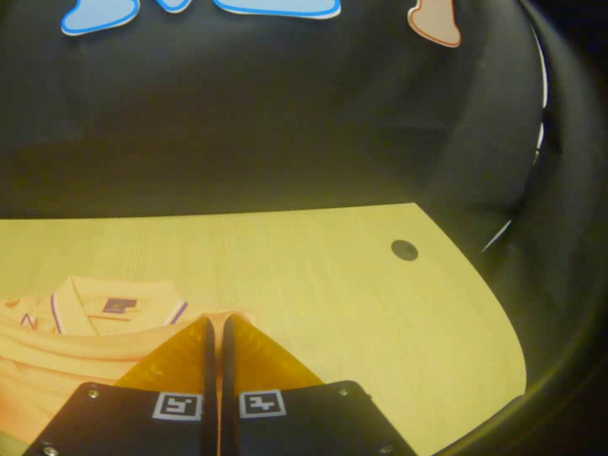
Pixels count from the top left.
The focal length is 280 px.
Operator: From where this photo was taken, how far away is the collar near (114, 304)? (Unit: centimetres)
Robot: 25 cm
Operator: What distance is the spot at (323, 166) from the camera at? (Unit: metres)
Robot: 0.44 m
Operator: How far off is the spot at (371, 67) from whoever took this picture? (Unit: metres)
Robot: 0.33 m
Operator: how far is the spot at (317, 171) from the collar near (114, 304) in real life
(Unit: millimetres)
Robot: 373 mm
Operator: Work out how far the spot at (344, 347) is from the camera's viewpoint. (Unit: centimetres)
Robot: 30 cm
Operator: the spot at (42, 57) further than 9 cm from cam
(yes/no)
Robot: yes
